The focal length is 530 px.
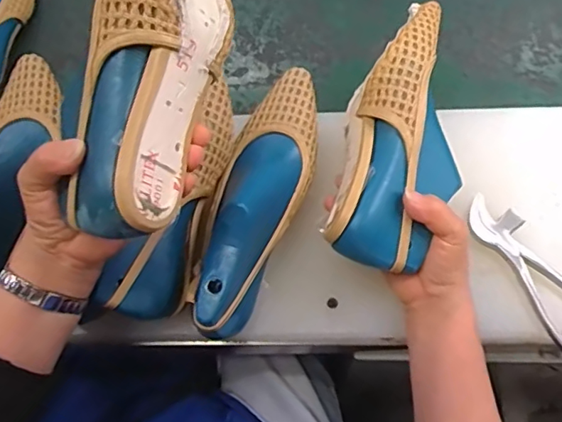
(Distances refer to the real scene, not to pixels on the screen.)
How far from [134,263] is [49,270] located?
73 mm

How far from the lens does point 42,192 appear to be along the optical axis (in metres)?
0.34

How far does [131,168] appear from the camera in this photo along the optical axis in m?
0.31

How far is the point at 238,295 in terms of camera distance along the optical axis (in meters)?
0.42

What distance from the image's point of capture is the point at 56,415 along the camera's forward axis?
20.21 inches

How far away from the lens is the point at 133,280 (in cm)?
42.6

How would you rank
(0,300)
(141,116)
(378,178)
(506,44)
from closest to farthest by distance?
(141,116) → (0,300) → (378,178) → (506,44)

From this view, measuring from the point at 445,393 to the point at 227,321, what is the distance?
180 millimetres

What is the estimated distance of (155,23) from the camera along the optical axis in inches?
12.50

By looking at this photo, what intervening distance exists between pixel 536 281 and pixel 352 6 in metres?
0.41

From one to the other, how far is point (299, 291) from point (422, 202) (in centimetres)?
14.1

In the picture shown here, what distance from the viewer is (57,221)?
1.162 feet

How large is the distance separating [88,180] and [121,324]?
0.20 m

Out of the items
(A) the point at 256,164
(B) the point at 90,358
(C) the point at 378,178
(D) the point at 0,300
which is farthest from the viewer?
(B) the point at 90,358

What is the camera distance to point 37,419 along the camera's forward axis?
0.50 m

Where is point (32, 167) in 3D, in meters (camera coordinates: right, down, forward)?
(-0.157, -0.028, 0.337)

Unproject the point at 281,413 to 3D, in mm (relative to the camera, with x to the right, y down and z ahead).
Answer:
(1, 207, 541)

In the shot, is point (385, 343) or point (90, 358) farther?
point (90, 358)

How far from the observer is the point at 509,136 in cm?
52.1

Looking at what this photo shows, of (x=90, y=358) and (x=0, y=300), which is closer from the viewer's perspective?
(x=0, y=300)

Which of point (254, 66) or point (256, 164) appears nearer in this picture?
point (256, 164)

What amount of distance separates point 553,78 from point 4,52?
26.23 inches

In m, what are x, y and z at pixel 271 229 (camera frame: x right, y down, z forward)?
(-0.008, 0.015, 0.447)
